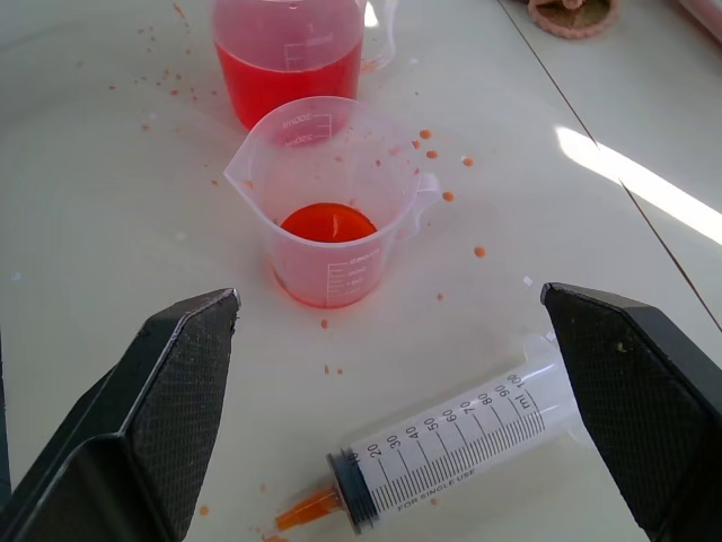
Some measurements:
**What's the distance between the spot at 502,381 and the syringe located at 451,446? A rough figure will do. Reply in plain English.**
The distance from the spot at 502,381 to the syringe located at 451,446 is 2 inches.

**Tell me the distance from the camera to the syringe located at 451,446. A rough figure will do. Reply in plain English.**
Along the camera's viewing axis, the syringe located at 451,446 is 8 inches out.

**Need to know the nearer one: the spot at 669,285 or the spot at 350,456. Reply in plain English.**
For the spot at 669,285 versus the spot at 350,456, closer to the camera is the spot at 350,456.

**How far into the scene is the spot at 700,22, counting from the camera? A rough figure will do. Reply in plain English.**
The spot at 700,22 is at a depth of 15 inches.

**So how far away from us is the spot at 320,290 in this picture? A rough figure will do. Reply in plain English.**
The distance between the lens and the spot at 320,290 is 9 inches.

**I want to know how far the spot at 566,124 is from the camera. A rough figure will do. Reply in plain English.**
The distance from the camera to the spot at 566,124 is 13 inches.

